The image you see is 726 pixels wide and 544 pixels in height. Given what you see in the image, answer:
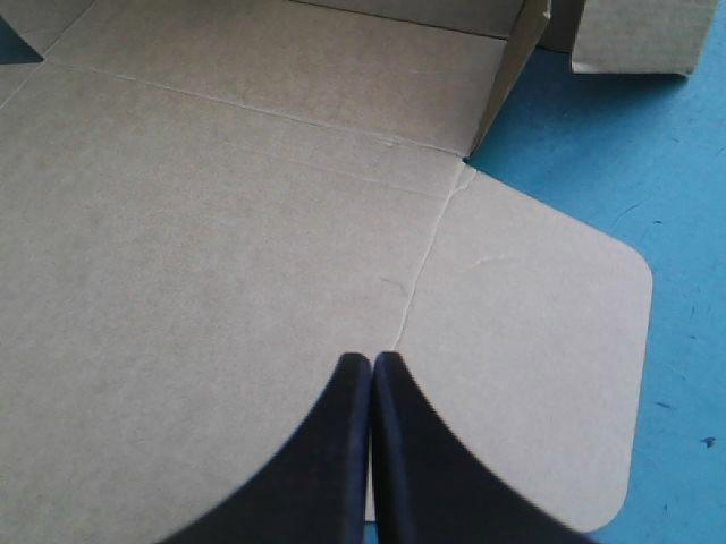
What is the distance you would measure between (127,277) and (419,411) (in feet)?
0.70

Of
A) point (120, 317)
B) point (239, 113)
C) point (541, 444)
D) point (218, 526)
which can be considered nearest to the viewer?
point (218, 526)

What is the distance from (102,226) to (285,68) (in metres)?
0.14

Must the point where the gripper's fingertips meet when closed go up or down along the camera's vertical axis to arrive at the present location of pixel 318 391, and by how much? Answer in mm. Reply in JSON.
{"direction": "down", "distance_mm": 29}

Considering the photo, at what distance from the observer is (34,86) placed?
340mm

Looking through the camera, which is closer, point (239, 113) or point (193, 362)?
point (193, 362)

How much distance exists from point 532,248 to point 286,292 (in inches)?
4.65

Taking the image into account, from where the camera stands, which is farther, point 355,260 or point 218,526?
point 355,260

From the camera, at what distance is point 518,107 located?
12.36 inches

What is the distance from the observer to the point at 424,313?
252 mm

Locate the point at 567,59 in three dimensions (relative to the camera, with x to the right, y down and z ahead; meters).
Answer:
(0.121, -0.110, 0.333)

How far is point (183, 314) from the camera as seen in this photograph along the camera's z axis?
25.7 centimetres

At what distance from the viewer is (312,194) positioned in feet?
0.95

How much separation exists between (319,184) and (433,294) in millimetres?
85

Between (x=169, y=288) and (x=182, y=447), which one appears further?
(x=169, y=288)

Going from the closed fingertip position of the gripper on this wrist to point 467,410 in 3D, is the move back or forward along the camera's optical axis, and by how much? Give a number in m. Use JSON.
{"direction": "forward", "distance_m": 0.106}

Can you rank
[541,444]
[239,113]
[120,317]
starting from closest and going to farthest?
[541,444] < [120,317] < [239,113]

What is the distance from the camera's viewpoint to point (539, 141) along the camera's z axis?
0.987 ft

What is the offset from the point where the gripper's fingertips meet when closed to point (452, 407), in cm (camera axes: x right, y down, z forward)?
(3.5, 3.4, 10.7)

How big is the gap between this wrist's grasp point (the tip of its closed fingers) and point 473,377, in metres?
0.12

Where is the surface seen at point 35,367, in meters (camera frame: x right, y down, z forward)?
(-0.142, 0.053, 0.246)

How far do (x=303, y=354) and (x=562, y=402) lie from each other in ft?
0.36

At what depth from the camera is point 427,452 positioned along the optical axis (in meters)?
0.08

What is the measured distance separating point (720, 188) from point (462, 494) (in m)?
0.27

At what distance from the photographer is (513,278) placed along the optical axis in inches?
10.19

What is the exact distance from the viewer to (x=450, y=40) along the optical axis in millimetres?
345

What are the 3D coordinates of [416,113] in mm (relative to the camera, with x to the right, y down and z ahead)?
(31, -74, 315)
